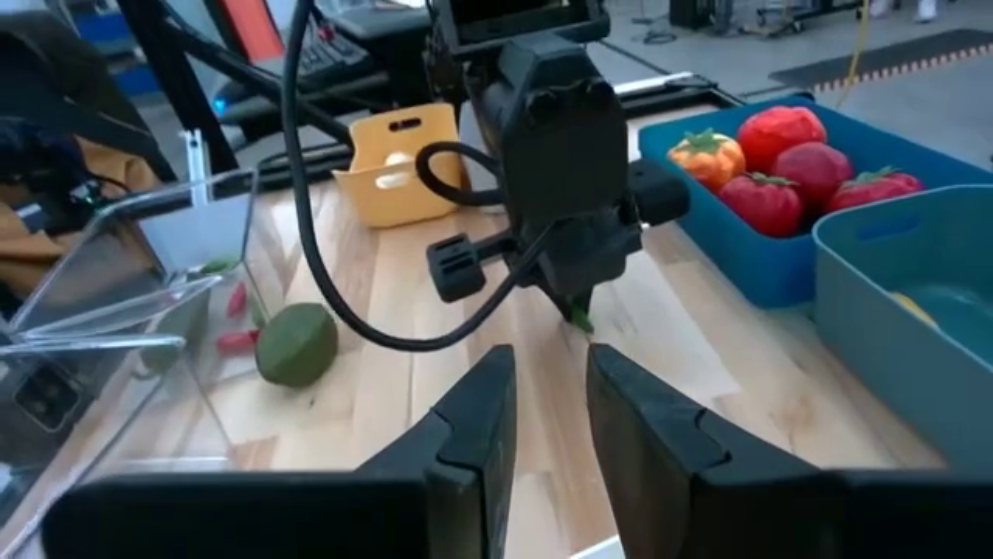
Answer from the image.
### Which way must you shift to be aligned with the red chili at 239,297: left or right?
Left.

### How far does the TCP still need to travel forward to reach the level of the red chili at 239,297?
24.8 cm.

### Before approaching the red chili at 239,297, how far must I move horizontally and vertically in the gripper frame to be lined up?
Left 20.8 cm; down 8.3 cm.

